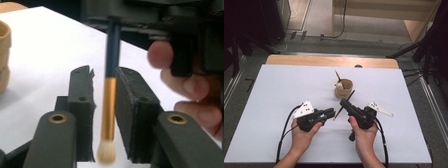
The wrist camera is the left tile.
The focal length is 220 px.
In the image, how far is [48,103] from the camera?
0.260 meters

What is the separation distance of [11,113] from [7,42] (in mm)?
76

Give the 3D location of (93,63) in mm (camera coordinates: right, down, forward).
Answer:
(-32, -36, 380)

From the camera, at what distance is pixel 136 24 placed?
0.420 feet

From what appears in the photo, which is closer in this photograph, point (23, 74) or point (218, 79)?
point (218, 79)

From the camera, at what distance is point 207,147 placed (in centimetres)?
6.5

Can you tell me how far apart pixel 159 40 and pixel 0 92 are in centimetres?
18.1

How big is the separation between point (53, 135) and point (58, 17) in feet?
1.633

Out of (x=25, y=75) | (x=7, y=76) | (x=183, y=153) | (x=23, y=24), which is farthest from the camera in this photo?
(x=23, y=24)

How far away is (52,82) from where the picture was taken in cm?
29.7

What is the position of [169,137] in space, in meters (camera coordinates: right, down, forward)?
(0.017, 0.016, 0.068)

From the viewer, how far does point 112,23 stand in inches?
4.24

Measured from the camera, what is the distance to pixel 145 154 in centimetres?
8.4

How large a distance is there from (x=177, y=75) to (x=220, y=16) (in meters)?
0.051

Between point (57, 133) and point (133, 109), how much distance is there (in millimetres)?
29

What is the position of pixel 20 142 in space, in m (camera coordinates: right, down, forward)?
(-0.088, 0.056, 0.203)

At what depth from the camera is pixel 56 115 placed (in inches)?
2.89

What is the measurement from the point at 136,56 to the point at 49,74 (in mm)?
204

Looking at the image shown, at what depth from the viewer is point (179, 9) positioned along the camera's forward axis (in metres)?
0.122

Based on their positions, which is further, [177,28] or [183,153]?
[177,28]

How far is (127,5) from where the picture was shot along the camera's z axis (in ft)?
0.381

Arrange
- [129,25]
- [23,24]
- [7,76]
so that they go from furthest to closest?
[23,24], [7,76], [129,25]
